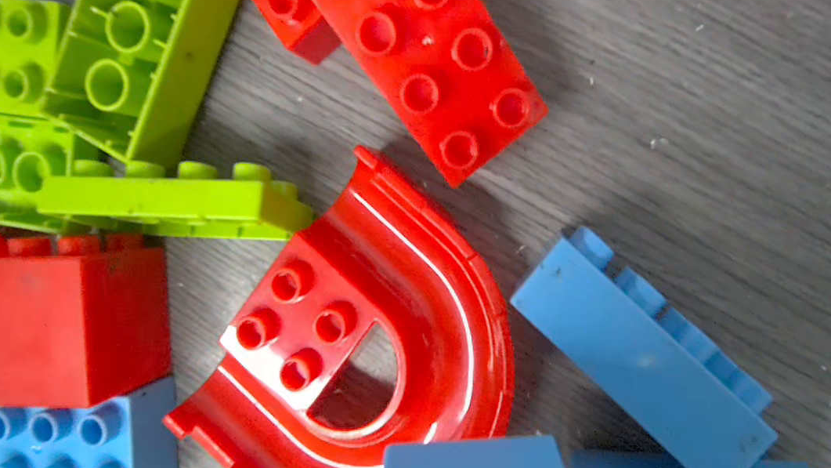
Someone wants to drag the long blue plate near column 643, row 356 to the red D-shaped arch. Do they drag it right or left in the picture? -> Left.
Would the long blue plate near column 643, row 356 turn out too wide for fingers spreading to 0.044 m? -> No.
